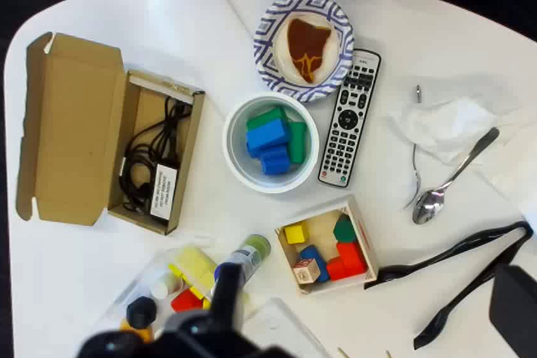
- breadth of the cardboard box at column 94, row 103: 27.7 cm
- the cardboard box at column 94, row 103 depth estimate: 77.7 cm
